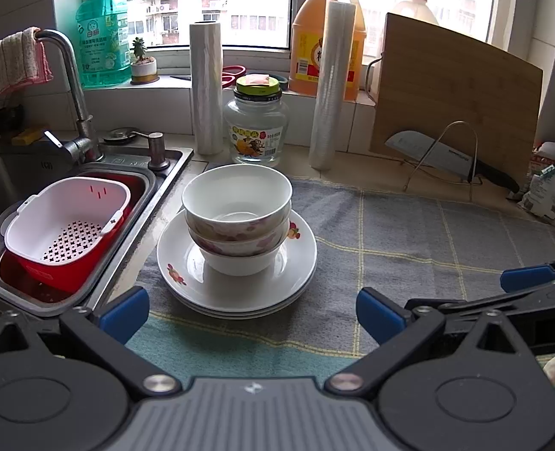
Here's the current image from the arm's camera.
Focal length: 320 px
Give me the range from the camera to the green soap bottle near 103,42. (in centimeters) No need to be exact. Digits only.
54
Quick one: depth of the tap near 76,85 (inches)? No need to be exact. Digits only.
18
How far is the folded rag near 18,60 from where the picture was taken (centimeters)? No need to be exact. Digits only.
35
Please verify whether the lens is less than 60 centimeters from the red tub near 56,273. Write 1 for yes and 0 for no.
1
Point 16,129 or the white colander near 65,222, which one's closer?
white colander near 65,222
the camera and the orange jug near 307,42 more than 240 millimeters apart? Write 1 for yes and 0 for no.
1
